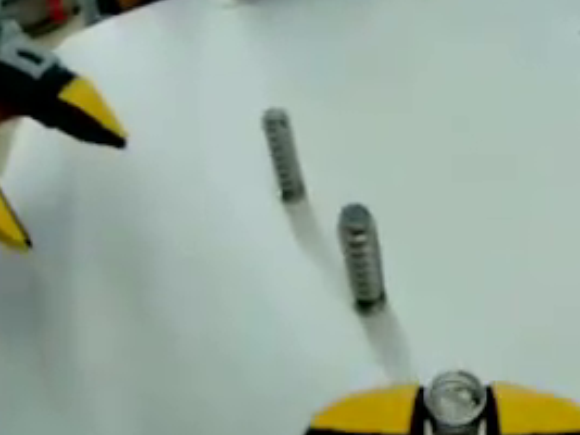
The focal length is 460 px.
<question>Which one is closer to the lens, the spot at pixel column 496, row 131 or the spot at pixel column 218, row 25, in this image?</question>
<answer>spot at pixel column 496, row 131</answer>
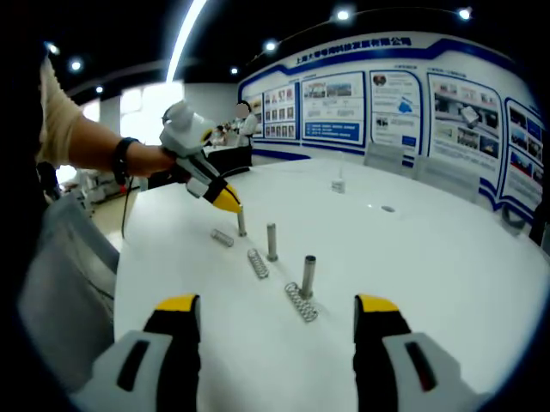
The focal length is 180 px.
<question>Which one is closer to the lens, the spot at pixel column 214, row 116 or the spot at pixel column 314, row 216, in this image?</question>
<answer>spot at pixel column 314, row 216</answer>
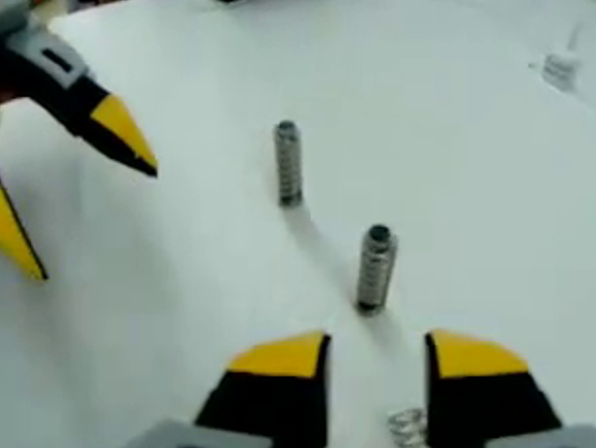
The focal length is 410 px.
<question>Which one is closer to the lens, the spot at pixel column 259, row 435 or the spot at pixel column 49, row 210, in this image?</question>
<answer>spot at pixel column 259, row 435</answer>
